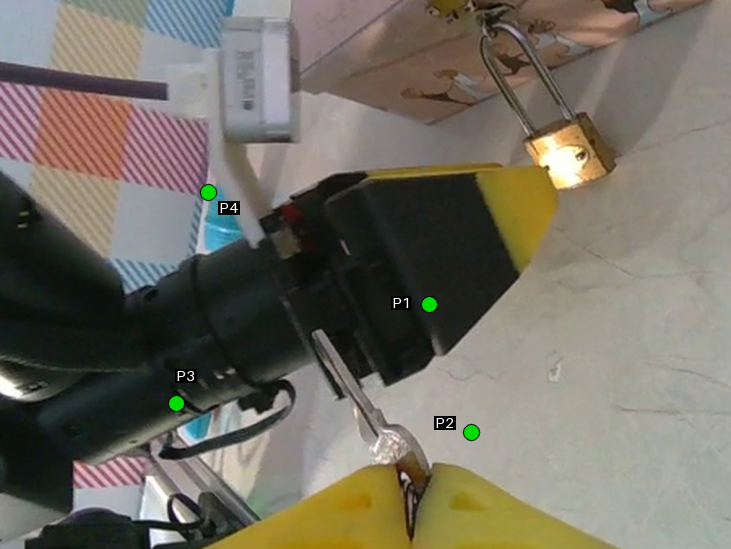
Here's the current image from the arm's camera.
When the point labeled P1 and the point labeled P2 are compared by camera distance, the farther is the point labeled P2.
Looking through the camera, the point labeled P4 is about 68.8 cm away.
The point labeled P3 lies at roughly 22.3 cm from the camera.
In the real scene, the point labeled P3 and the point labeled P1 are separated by 9.7 cm, point to point.
